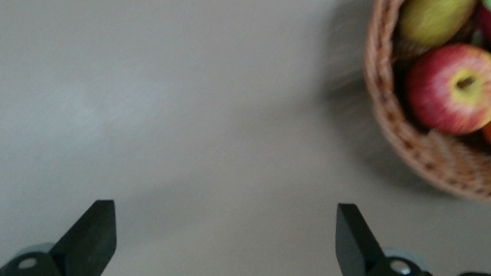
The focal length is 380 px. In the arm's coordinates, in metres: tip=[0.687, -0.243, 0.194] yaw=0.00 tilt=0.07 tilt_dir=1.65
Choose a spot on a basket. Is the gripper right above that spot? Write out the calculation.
Basket: at (442, 161)
Spot straight below the gripper: (241, 143)
Offset right in the picture ≈ 0.163 m
Offset up in the picture ≈ -0.007 m
Picture right, in the arm's axes = (cos(yaw), sin(yaw)) = (cos(0.00), sin(0.00)) = (1.000, 0.000)
Picture up, in the arm's axes = (-sin(yaw), cos(yaw)) = (0.000, 1.000)
Move = offset right × picture right + offset up × picture up = 0.163 × (1.000, 0.000) + (-0.007) × (0.000, 1.000) = (0.163, -0.007) m
New position = tip + move = (0.687, -0.243) + (0.163, -0.007) = (0.850, -0.250) m
Length of the move = √(0.163² + (-0.007)²) = 0.163 m
Lined up (within 0.02 m)? 0.163 ≥ 0.02, so no
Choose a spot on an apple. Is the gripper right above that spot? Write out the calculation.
Apple: at (458, 88)
Spot straight below the gripper: (241, 143)
Offset right in the picture ≈ 0.173 m
Offset up in the picture ≈ 0.051 m
Picture right, in the arm's axes = (cos(yaw), sin(yaw)) = (cos(0.00), sin(0.00)) = (1.000, 0.000)
Picture up, in the arm's axes = (-sin(yaw), cos(yaw)) = (0.000, 1.000)
Move = offset right × picture right + offset up × picture up = 0.173 × (1.000, 0.000) + 0.051 × (0.000, 1.000) = (0.173, 0.051) m
New position = tip + move = (0.687, -0.243) + (0.173, 0.051) = (0.860, -0.192) m
Length of the move = √(0.173² + 0.051²) = 0.180 m
Lined up (within 0.02 m)? 0.180 ≥ 0.02, so no
